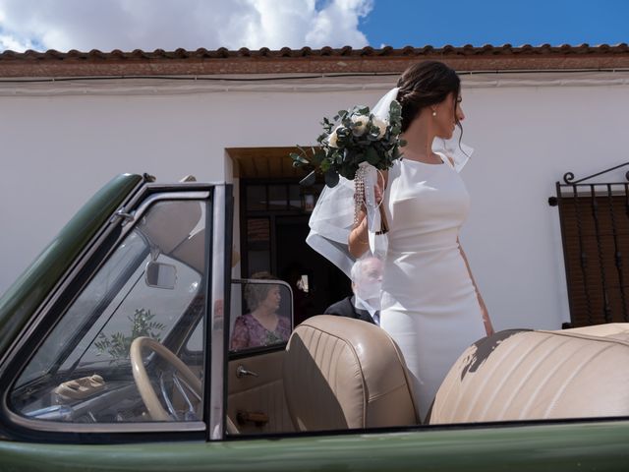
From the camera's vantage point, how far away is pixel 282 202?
7457mm

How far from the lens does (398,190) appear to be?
1812mm

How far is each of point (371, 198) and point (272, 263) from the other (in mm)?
5535

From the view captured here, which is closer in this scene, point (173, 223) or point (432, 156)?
point (173, 223)

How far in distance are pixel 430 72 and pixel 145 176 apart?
3.69 ft

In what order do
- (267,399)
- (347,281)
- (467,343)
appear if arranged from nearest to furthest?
(467,343)
(267,399)
(347,281)

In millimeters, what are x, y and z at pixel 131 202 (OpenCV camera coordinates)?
(-407, -75, 1218)

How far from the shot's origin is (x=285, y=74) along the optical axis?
6.27 meters

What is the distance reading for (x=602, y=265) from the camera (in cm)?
633

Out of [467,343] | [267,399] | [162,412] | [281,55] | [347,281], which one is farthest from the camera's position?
[347,281]

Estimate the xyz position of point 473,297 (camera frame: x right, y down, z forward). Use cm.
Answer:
(54, 21, 187)

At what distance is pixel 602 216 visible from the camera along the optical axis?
6.54 m

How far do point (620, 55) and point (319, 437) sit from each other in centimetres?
669

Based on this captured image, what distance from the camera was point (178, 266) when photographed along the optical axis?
52.2 inches

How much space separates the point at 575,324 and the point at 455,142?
182 inches

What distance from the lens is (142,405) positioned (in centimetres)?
117

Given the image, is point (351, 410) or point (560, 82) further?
point (560, 82)

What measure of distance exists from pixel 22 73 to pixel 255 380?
212 inches

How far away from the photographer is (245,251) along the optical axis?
702 cm

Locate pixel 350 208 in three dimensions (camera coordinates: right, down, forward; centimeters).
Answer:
(14, -10, 211)

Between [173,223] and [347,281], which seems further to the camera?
[347,281]

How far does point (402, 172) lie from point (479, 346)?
0.68 meters

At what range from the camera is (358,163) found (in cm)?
166
